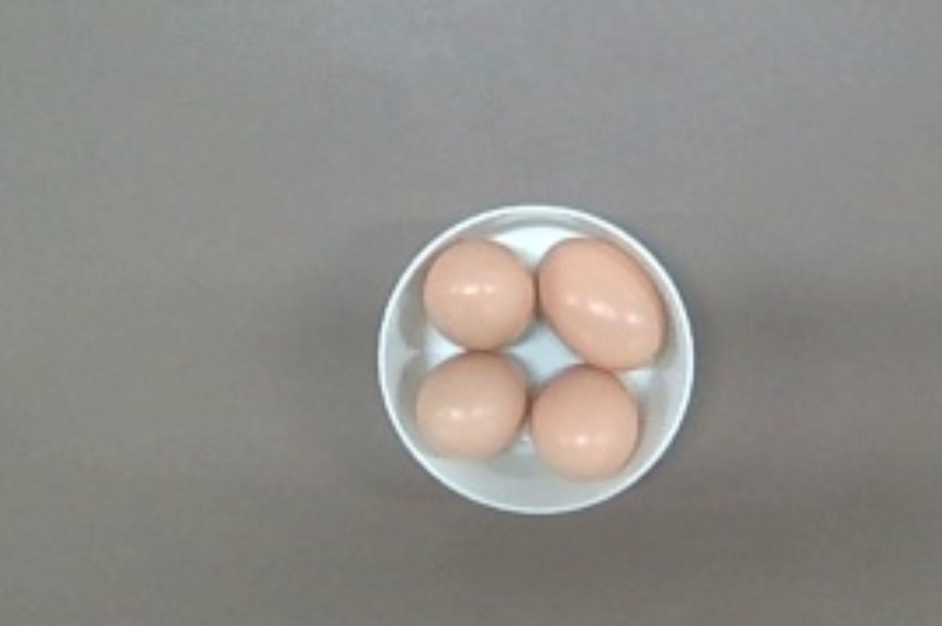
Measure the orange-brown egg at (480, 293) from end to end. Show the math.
Actual span ≈ 4.2 cm
Edge pixels: (421, 293), (534, 293)
Span in pixels = 534 - 421 = 113 px
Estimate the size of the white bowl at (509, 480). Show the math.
Actual span ≈ 12.0 cm
Edge pixels: (379, 360), (691, 360)
Span in pixels = 691 - 379 = 312 px
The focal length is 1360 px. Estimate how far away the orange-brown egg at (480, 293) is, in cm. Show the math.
Depth = focal length · actual span / span in pixels = 1360 · 4.2 / 113 = 50.5 cm
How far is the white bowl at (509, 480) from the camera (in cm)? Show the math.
Depth = focal length · actual span / span in pixels = 1360 · 12.0 / 312 = 52.3 cm
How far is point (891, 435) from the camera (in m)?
0.561
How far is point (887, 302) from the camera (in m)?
0.553
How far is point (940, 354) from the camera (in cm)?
55.6
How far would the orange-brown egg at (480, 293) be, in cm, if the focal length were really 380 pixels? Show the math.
Depth = focal length · actual span / span in pixels = 380 · 4.2 / 113 = 14.1 cm
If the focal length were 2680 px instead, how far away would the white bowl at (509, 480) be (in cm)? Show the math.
Depth = focal length · actual span / span in pixels = 2680 · 12.0 / 312 = 103.1 cm
